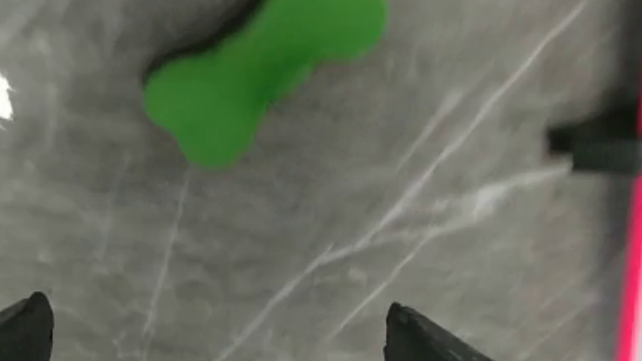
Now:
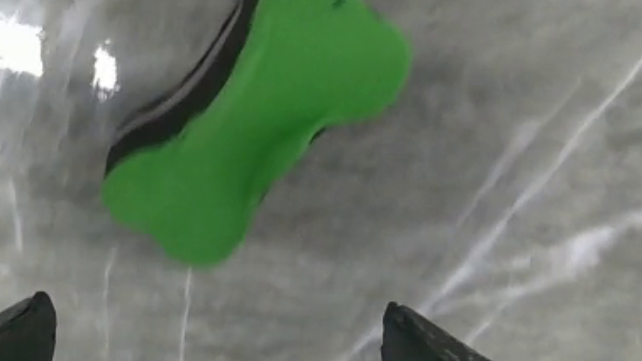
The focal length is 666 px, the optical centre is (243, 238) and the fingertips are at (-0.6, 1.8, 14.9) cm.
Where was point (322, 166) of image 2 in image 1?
[305, 104]
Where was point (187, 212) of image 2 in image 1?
[209, 118]
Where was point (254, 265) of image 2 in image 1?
[238, 184]
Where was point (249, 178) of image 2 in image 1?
[261, 95]
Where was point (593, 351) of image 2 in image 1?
[485, 292]
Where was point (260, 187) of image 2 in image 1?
[266, 107]
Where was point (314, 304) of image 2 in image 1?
[280, 226]
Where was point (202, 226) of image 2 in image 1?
[217, 135]
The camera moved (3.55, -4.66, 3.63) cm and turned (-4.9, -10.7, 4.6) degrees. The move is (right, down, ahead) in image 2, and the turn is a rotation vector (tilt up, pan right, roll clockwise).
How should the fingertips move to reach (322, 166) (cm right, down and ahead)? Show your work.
Match in image 1: (305, 104)
Lens distortion: small
Corrected for the turn = (305, 104) rotated by (4.9, 10.7, -4.6) degrees = (423, 28)
Parallax in y = 28 − 166 = -138 px
Pixels from centre = 28 − 238 = -210 px
Depth = (focal length × move down − pixels from centre × move ahead) / parallax = (666 × (-4.66) − (-210) × 3.63) / (-138) = (-3103.56 − (-762.3)) / (-138) = -2341.26 / (-138) = 17.0 cm
Right of the camera = (x − centre x) × depth / focal length = (322 − 243) × 17.0 / 666 = 2.0 cm
Down from the camera = (y − centre y) × depth / focal length = (166 − 238) × 17.0 / 666 = -1.8 cm
From the fingertips = (right, down, depth) − fingertips = (2.0, -1.8, 17.0) − (-0.6, 1.8, 14.9) = (2.6, -3.6, 2.1) cm
Is that point where the fingertips would close? no
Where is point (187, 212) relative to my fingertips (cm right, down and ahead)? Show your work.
Match in image 1: (209, 118)
Lens distortion: small
Corrected for the turn = (209, 118) rotated by (4.9, 10.7, -4.6) degrees = (322, 55)
Parallax in y = 55 − 212 = -157 px
Pixels from centre = 55 − 238 = -183 px
Depth = (focal length × move down − pixels from centre × move ahead) / parallax = (666 × (-4.66) − (-183) × 3.63) / (-157) = (-3103.56 − (-664.29)) / (-157) = -2439.27 / (-157) = 15.5 cm
Right of the camera = (x − centre x) × depth / focal length = (187 − 243) × 15.5 / 666 = -1.3 cm
Down from the camera = (y − centre y) × depth / focal length = (212 − 238) × 15.5 / 666 = -0.6 cm
From the fingertips = (right, down, depth) − fingertips = (-1.3, -0.6, 15.5) − (-0.6, 1.8, 14.9) = (-0.7, -2.4, 0.6) cm
Is that point where the fingertips would close? no
